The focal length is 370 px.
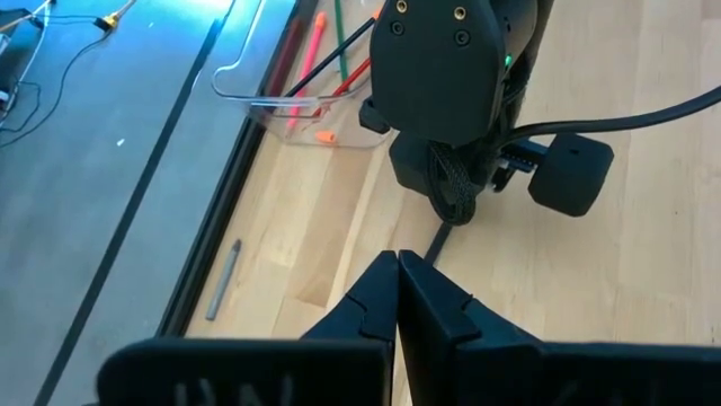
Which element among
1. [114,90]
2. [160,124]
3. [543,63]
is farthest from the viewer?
[114,90]

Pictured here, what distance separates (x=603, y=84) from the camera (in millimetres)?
348

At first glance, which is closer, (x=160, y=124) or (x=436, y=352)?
(x=436, y=352)

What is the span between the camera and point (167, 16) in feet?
7.108

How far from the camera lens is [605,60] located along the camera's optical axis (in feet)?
1.167

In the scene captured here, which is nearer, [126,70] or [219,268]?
[219,268]

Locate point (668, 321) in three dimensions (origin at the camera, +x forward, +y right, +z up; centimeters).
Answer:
(26.9, 22.8, -8.6)

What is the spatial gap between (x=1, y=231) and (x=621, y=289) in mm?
2651

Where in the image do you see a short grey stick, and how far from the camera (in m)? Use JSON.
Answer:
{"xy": [223, 280], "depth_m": 0.392}

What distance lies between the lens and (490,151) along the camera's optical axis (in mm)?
232

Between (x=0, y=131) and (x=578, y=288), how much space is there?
316.0 centimetres

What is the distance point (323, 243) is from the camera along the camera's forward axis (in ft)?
1.231

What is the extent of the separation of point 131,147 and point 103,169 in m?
0.187

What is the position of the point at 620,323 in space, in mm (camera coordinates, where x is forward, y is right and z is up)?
(278, 197, -90)

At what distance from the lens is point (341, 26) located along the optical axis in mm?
474

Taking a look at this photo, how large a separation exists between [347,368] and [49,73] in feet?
10.446

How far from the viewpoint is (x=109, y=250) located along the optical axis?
63.56 inches

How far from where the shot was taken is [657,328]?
270 mm
